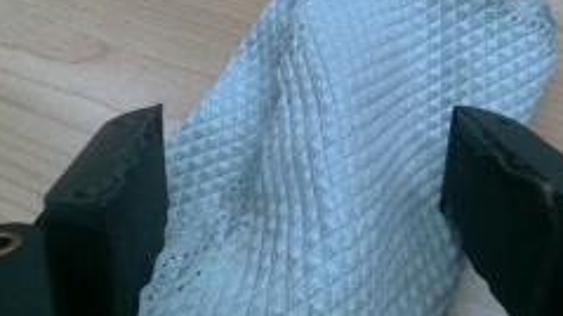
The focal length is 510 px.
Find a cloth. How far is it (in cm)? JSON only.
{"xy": [297, 291], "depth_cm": 7.7}
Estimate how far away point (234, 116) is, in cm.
10.1
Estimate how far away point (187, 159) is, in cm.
9.8
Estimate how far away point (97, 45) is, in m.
0.131
